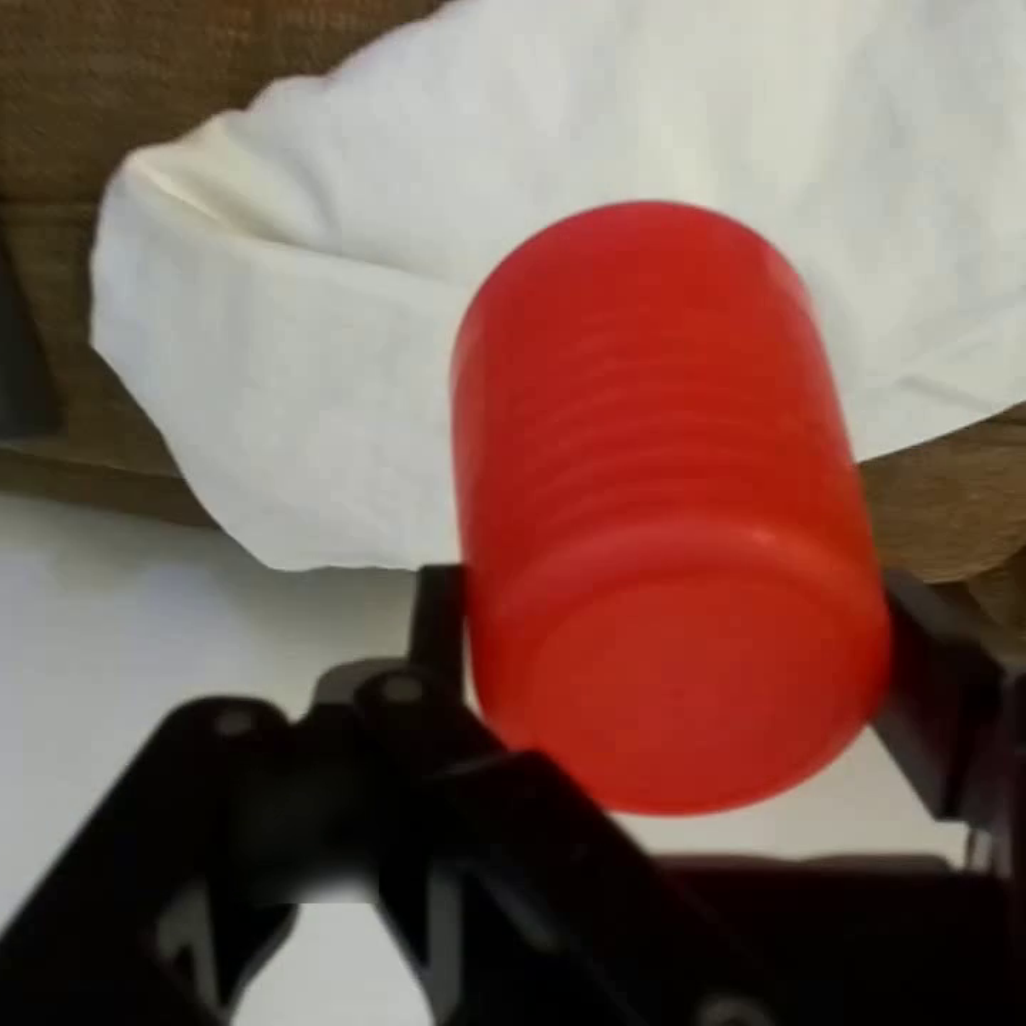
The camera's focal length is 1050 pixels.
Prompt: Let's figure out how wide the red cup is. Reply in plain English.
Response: 5.8 cm

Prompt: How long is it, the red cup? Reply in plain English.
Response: I'd put the red cup at 9.8 cm.

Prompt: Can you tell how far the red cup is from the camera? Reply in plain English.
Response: 13.0 cm.

